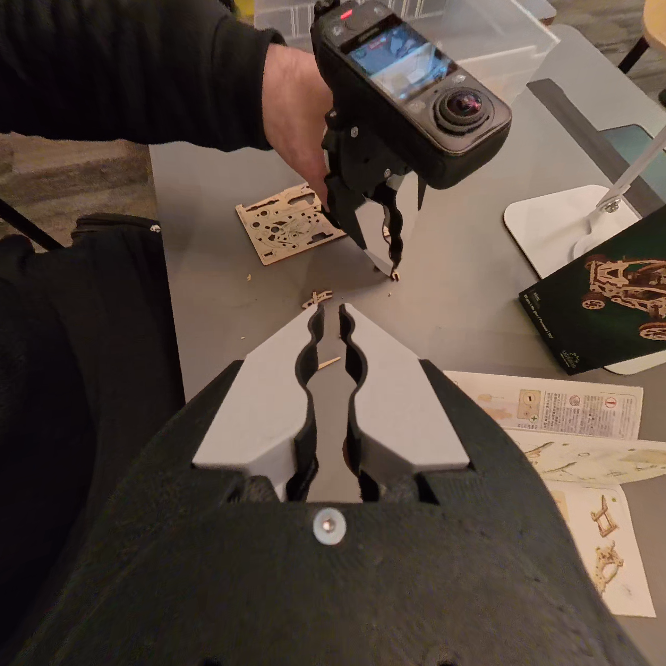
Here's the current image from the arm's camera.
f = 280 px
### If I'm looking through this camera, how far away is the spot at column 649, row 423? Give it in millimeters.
263 mm

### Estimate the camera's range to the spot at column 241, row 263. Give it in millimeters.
307 mm

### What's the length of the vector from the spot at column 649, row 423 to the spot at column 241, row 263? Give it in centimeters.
43.3 cm

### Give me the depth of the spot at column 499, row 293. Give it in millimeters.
307 mm

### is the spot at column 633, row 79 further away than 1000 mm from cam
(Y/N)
Y

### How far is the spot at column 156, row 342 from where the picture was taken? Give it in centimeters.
27.2 cm

